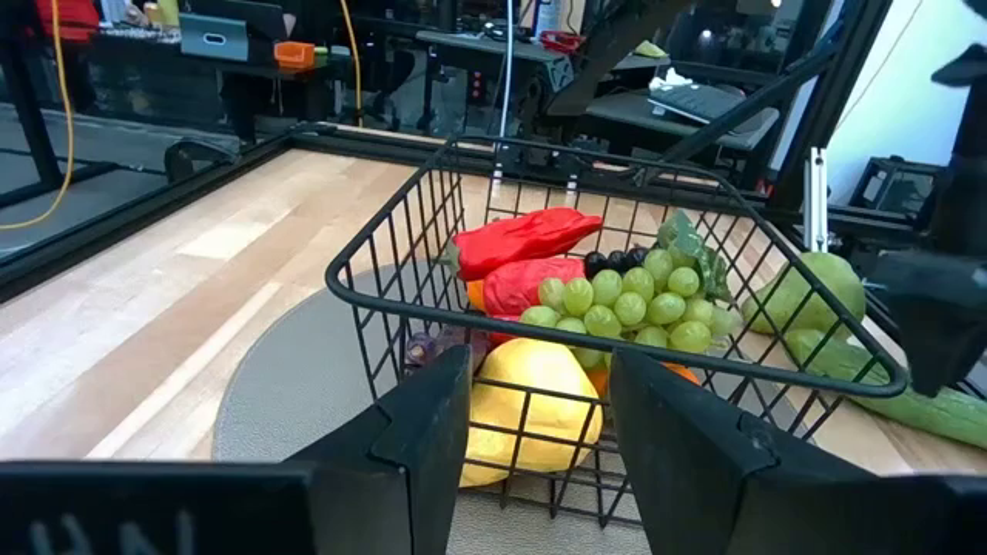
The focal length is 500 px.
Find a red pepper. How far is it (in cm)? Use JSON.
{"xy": [543, 233], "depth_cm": 37.2}
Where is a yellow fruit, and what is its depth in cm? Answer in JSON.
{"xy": [532, 363], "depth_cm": 26.2}
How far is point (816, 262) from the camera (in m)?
0.42
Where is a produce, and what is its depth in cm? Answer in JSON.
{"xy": [950, 415], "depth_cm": 34.0}
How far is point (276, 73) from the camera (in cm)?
180.5
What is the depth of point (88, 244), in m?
0.44
